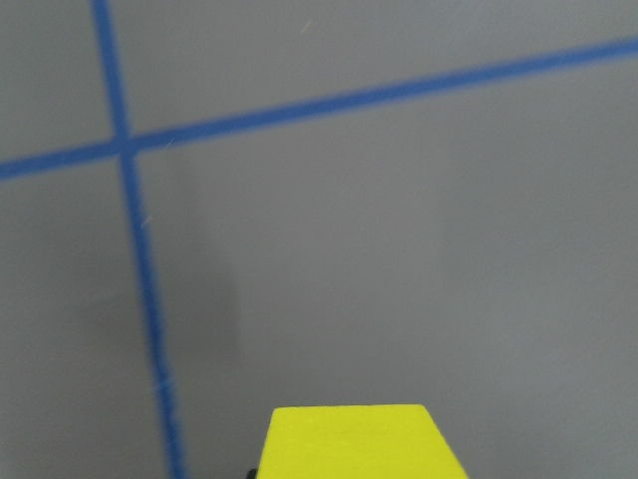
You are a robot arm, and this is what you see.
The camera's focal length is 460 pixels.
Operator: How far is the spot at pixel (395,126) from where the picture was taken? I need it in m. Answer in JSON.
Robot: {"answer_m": 0.290}
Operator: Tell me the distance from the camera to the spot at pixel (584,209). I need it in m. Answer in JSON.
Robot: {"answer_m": 0.298}
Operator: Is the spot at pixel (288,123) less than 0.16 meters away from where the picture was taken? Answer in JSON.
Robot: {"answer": false}
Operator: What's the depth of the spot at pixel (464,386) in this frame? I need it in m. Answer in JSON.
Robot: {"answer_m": 0.290}
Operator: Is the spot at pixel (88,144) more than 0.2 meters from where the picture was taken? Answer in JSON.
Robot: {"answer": true}
